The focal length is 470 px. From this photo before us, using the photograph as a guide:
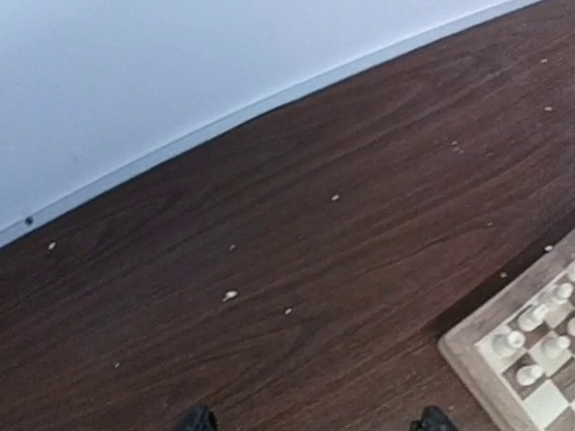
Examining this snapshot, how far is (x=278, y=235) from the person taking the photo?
0.449 m

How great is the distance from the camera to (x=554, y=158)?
0.452 meters

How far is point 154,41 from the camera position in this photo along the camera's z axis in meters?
0.415

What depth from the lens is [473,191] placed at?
0.446 meters

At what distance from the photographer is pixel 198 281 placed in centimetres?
43.5

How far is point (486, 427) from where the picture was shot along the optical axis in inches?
13.39

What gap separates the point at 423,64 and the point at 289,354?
1.223 feet

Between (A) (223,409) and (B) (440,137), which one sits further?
(B) (440,137)

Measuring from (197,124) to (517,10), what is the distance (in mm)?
475

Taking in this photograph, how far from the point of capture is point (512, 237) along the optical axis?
0.417 metres

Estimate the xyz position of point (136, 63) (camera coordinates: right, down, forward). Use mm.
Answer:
(-148, -146, 425)

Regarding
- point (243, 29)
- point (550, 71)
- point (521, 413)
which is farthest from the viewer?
point (550, 71)

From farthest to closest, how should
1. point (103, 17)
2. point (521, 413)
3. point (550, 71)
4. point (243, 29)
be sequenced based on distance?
1. point (550, 71)
2. point (243, 29)
3. point (103, 17)
4. point (521, 413)

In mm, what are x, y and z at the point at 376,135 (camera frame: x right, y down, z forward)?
(95, -85, 491)

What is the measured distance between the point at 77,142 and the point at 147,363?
23.9 centimetres

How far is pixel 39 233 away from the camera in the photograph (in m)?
0.480

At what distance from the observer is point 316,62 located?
53.5 cm

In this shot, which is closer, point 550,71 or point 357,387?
point 357,387

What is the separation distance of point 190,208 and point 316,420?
241 millimetres

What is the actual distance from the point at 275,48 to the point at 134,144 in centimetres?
19.0

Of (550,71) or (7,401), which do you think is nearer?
(7,401)

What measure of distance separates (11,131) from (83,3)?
0.498ft

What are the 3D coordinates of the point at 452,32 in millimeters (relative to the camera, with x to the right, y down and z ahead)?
(217, -239, 560)
